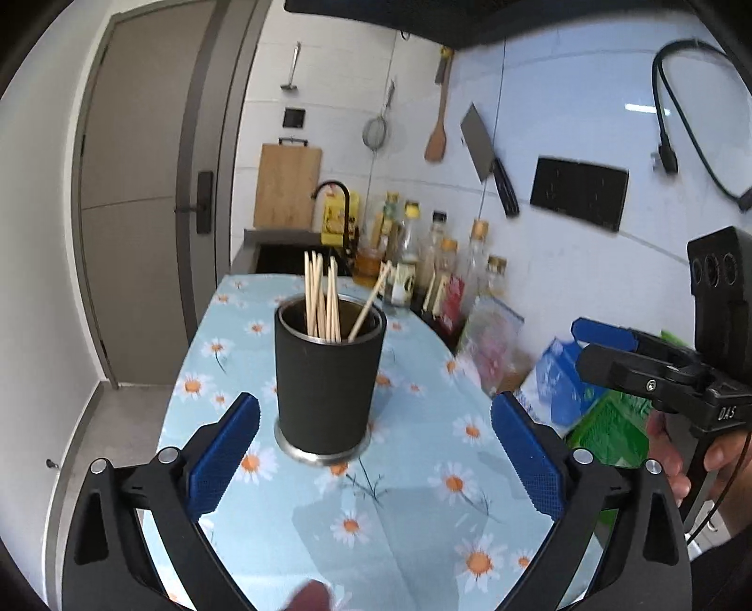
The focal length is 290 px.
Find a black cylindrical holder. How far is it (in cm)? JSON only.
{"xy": [325, 380], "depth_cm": 24.2}
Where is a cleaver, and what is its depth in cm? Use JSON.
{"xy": [487, 164], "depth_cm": 48.8}
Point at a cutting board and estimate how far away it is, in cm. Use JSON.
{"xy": [288, 168], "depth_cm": 105.1}
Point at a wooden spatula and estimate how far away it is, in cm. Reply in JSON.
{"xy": [437, 143], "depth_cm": 65.7}
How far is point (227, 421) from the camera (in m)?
0.09
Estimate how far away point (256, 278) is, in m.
0.75
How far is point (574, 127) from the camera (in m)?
0.29
